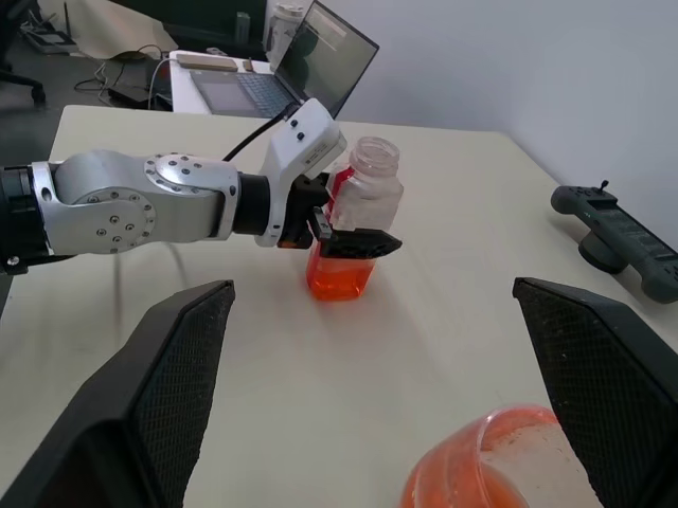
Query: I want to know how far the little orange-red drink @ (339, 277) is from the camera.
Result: About 15.3 in
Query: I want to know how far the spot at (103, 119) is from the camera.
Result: About 21.6 in
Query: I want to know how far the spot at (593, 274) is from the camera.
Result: About 21.3 in
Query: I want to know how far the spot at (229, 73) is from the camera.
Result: About 43.8 in
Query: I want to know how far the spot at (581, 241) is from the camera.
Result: About 22.9 in
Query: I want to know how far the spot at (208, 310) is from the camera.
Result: About 3.4 in
